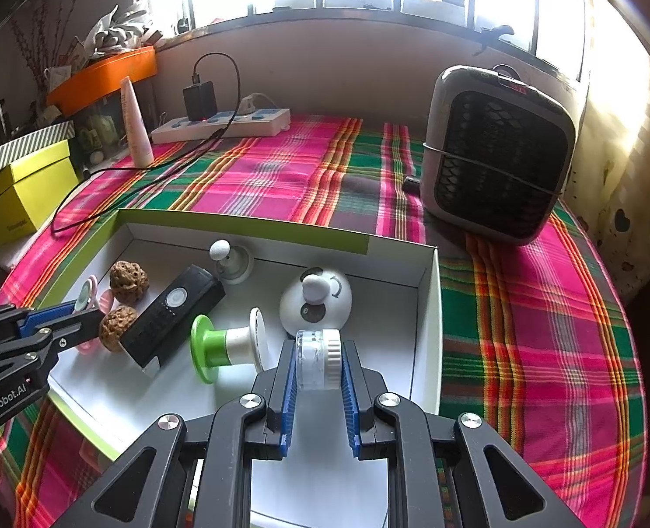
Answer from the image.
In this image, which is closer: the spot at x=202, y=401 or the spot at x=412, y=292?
The spot at x=202, y=401, it seems.
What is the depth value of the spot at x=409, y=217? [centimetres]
Looks like 21.7cm.
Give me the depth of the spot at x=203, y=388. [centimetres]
About 11.6cm.
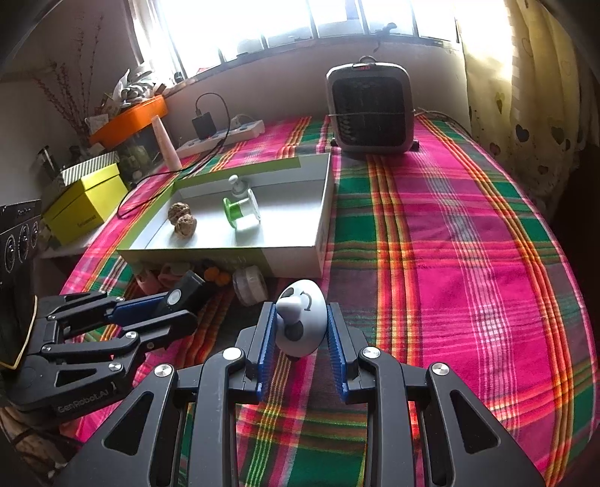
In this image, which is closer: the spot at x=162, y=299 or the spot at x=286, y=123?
The spot at x=162, y=299, it seems.
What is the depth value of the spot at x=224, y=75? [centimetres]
Looks like 50.1cm.
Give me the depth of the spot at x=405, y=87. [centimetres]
About 21.1cm.
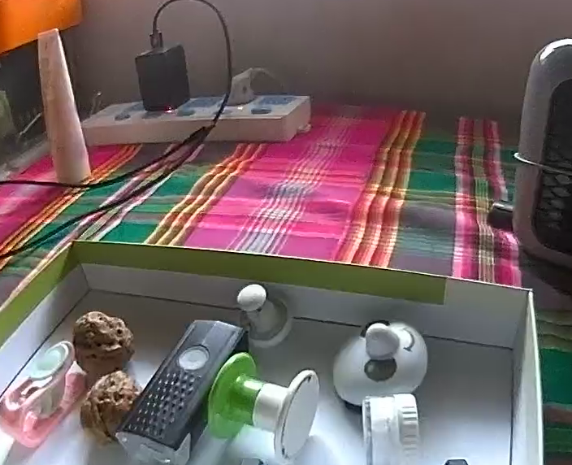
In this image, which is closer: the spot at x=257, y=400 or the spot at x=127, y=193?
The spot at x=257, y=400, it seems.
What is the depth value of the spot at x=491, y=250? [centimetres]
Looks like 28.2cm.
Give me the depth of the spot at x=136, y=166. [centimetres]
About 45.3cm.
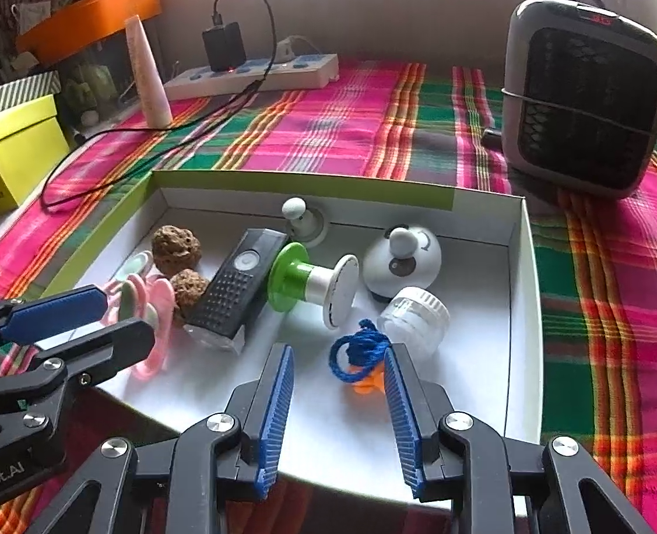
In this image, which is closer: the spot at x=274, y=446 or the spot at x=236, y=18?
The spot at x=274, y=446, it seems.
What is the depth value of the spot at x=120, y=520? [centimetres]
Looks like 4.8cm.
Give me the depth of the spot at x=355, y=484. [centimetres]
About 11.7cm.
